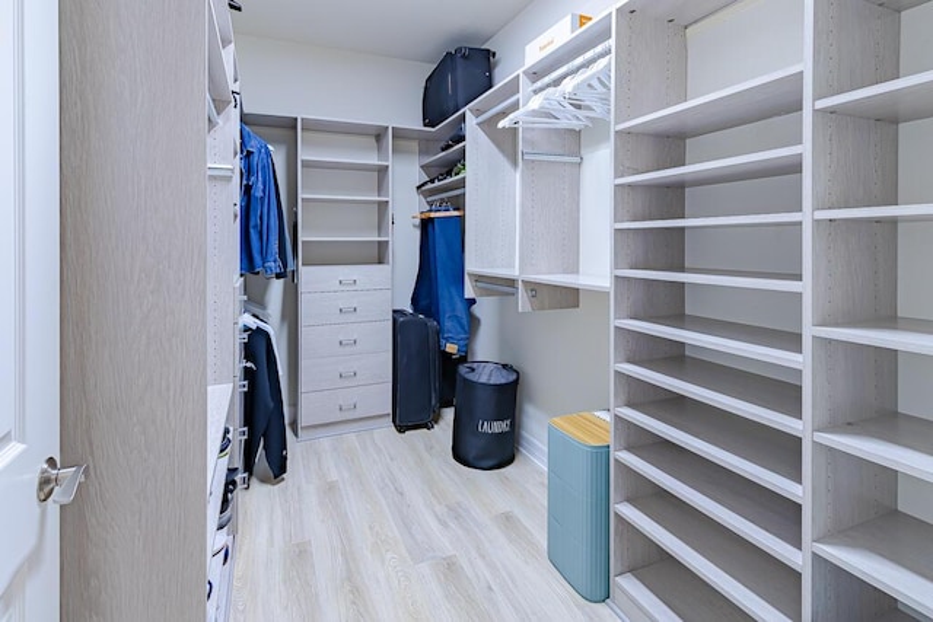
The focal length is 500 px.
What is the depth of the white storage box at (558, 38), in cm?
205.4
